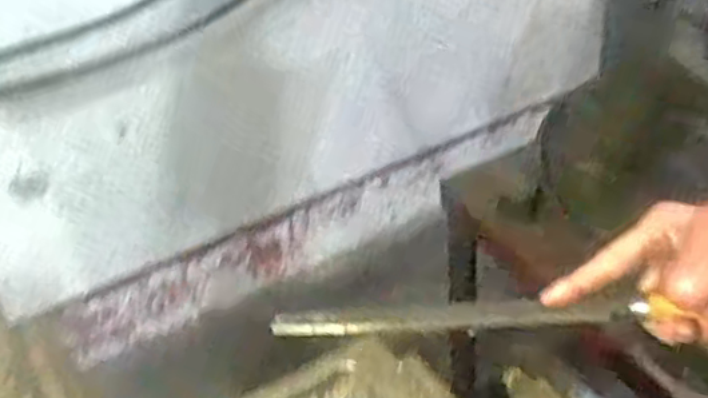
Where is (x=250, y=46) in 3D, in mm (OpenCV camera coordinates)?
(-200, -297, 1678)

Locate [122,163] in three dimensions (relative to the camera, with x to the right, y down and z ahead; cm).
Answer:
(-44.2, -6.5, 164.2)

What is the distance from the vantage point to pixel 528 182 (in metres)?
1.112

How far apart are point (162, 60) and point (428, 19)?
623mm

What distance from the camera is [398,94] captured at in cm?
194.2

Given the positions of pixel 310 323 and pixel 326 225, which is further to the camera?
pixel 326 225

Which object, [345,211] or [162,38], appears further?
[345,211]

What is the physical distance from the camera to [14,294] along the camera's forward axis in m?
1.643

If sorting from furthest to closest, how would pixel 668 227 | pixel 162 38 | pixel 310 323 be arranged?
pixel 162 38 → pixel 310 323 → pixel 668 227

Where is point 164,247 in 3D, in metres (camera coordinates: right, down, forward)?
(-0.396, 0.106, 1.783)

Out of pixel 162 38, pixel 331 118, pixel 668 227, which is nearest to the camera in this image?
pixel 668 227

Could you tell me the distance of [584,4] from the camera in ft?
6.721

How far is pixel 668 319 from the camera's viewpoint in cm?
45.1

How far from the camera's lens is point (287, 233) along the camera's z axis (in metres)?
1.919

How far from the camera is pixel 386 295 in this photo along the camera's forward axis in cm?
212.0

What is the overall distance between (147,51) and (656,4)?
93.7 centimetres

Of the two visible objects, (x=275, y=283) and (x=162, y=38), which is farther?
(x=275, y=283)

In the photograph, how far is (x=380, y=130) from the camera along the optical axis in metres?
1.946

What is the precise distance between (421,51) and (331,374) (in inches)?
54.32

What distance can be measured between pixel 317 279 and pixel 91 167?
61.4 cm

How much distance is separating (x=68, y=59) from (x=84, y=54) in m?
0.028

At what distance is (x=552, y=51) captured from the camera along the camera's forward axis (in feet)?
6.869

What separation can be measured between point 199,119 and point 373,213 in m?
0.513
